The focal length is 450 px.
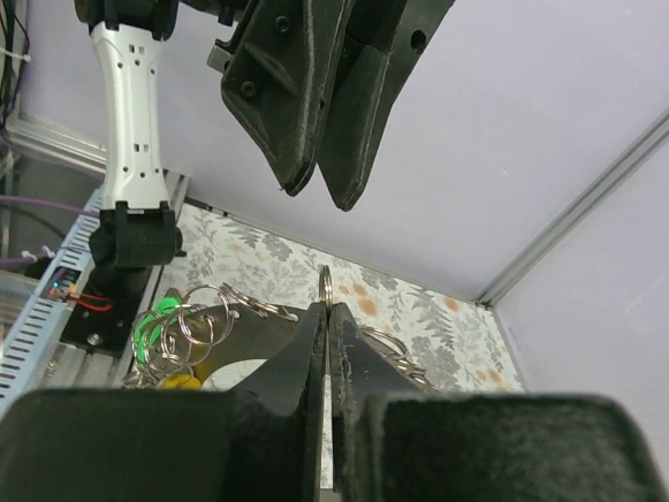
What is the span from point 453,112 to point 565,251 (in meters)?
0.393

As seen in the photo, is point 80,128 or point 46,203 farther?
point 80,128

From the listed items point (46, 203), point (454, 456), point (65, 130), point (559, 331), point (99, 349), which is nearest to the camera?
point (454, 456)

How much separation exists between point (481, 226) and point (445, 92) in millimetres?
311

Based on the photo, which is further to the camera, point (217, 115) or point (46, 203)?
point (217, 115)

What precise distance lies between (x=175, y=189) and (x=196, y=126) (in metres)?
0.115

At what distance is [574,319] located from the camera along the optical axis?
0.857 meters

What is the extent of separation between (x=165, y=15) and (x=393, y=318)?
586 millimetres

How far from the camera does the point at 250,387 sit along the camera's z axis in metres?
0.080

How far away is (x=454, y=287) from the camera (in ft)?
3.475

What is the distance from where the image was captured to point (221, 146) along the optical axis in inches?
31.37

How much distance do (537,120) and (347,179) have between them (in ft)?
2.467

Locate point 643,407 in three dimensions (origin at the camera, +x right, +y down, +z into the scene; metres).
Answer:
(0.483, 0.244, 0.697)

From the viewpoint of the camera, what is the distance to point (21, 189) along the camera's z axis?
651 millimetres

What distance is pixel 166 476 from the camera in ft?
0.100

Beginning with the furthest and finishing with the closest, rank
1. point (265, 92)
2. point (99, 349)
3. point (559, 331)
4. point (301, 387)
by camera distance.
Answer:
1. point (559, 331)
2. point (99, 349)
3. point (265, 92)
4. point (301, 387)

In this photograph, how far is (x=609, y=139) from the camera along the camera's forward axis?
0.825 metres

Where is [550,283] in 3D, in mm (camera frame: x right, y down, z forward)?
(450, 68, 935)

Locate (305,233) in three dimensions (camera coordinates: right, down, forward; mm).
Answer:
(-59, -37, 929)

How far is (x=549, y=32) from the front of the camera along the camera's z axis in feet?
2.291

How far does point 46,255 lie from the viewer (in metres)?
0.568

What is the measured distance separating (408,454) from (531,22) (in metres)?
0.806

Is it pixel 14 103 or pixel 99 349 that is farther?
pixel 14 103
